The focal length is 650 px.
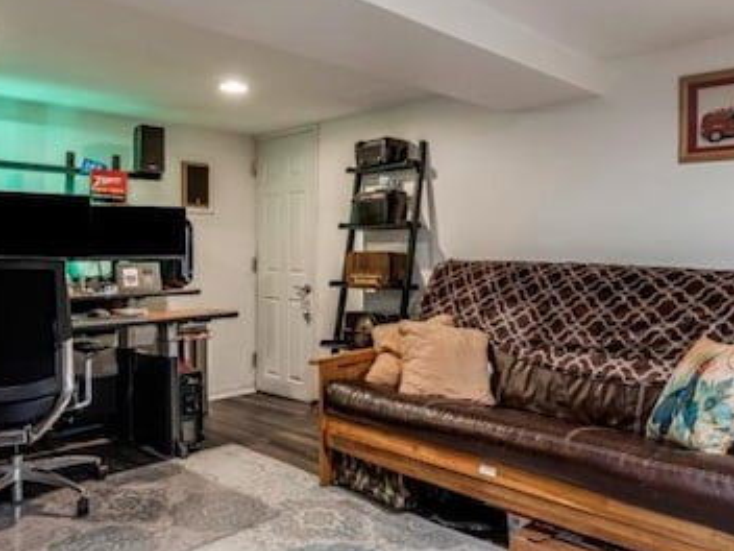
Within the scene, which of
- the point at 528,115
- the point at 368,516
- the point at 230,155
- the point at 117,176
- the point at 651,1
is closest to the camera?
the point at 651,1

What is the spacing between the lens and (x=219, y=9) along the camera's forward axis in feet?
7.23

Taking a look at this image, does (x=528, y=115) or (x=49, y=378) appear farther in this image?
(x=528, y=115)

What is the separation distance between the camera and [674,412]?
2.32 metres

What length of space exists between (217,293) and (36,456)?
1829mm

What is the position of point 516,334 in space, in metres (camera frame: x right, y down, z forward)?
(0.75, 0.30, 3.23)

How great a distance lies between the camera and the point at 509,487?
8.26ft

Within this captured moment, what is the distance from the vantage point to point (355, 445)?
123 inches

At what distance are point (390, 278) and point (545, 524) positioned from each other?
79.0 inches

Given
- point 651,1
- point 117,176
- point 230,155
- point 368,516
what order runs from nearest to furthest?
point 651,1 < point 368,516 < point 117,176 < point 230,155

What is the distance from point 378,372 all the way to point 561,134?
1.64m

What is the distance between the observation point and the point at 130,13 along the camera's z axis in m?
2.71

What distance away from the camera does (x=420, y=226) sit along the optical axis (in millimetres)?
4281

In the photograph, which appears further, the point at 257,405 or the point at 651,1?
the point at 257,405

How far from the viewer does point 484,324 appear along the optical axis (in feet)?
11.1

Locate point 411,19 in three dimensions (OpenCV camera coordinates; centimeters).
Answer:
(16, -91, 229)

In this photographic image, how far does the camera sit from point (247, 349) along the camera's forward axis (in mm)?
5539

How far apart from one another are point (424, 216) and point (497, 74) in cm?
145

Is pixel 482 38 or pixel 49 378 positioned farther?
pixel 49 378

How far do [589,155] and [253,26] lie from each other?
1922 millimetres

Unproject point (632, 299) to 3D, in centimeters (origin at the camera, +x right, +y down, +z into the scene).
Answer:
(123, 11, 293)

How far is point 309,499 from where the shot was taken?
314 centimetres

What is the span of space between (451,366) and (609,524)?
3.57ft
